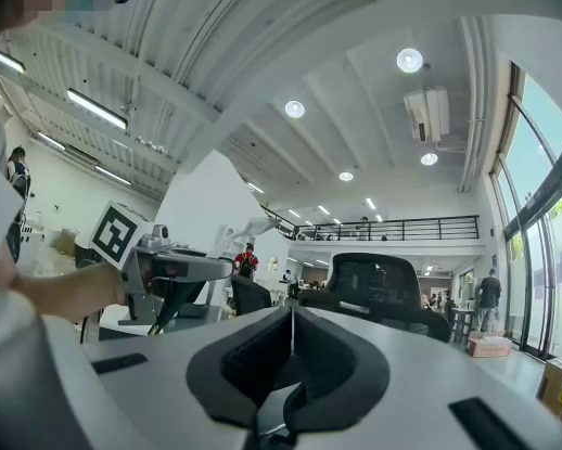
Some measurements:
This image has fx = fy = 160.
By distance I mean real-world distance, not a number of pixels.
Measure the straight-line distance from the spot at (292, 262) to the spot at (345, 106). Answer: 5.92 m
Measure the straight-line distance from the spot at (295, 176) to the spot at (295, 120). Answer: 2.60 m
Measure the straight-line distance from the spot at (324, 86) to the spot at (419, 195). Answer: 4.67 m
